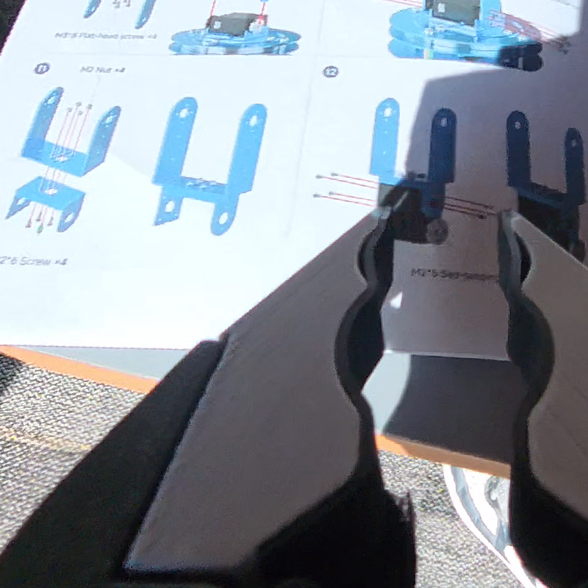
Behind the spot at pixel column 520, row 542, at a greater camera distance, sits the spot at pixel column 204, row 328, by 0.100 meters.
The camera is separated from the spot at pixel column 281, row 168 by 0.187 meters.
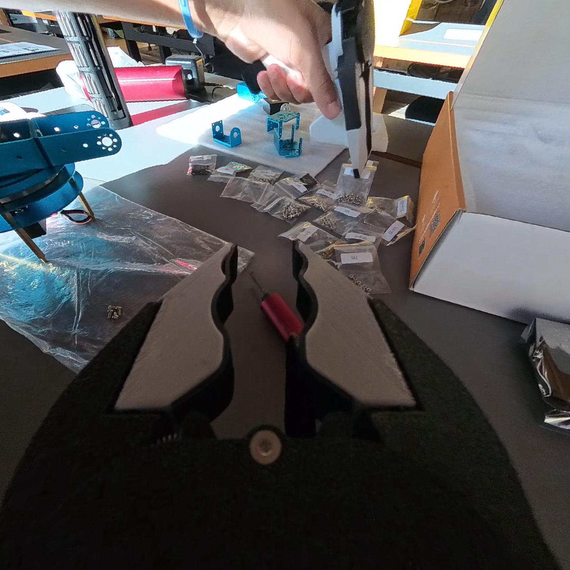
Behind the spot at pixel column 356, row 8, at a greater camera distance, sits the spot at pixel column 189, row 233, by 0.081 meters.
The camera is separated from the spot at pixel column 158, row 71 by 0.517 meters.
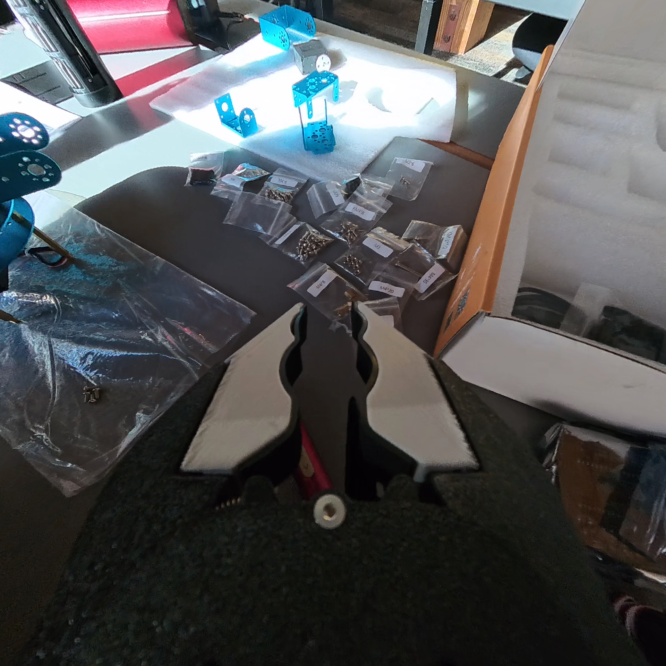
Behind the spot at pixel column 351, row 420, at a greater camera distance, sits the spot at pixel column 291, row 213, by 0.091 meters.
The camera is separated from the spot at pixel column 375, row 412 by 0.076 meters.
